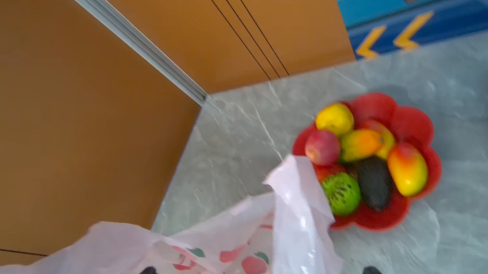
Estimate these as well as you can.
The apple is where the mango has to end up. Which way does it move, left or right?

left

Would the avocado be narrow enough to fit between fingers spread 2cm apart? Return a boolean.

false

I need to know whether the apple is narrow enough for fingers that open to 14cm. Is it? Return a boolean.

true

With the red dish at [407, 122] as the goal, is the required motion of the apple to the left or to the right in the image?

right

